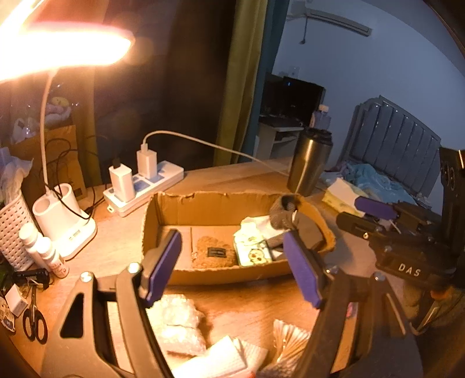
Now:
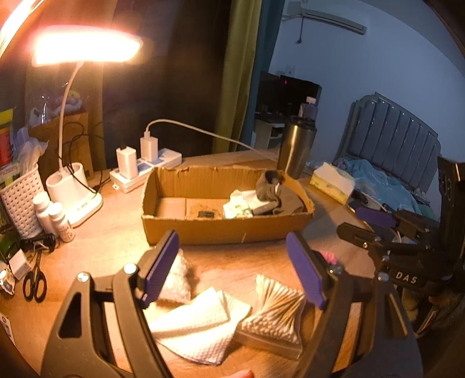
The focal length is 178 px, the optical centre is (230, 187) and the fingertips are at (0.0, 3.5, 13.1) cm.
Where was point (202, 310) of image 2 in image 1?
[219, 362]
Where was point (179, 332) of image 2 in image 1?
out of view
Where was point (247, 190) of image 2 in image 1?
[259, 216]
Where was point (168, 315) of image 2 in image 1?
[182, 366]
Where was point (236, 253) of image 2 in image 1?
[250, 293]
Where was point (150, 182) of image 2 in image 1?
[150, 210]
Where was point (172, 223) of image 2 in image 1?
[180, 273]
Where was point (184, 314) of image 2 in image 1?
[199, 366]
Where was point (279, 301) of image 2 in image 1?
[298, 347]
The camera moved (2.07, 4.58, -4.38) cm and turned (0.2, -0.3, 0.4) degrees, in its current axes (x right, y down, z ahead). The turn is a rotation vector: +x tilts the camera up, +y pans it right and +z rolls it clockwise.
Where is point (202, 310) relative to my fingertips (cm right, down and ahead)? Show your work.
Match in image 1: (219, 362)
Lens distortion: too large to triangulate
Estimated depth ≈ 15.8 cm
Right of the camera ≈ -3.0 cm
Down from the camera ≈ 13.4 cm
From the fingertips = (right, down, depth) - fingertips = (-3.0, 13.4, 15.8) - (0.0, 3.5, 13.1) = (-3.0, 9.9, 2.7) cm
Between the fingers? no
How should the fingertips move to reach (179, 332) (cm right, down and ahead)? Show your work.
Match in image 1: out of view, so can't triangulate
Estimated depth ≈ 13.6 cm
Right of the camera ≈ -5.4 cm
Down from the camera ≈ 15.3 cm
From the fingertips = (right, down, depth) - fingertips = (-5.4, 15.3, 13.6) - (0.0, 3.5, 13.1) = (-5.4, 11.8, 0.5) cm
Between the fingers? no
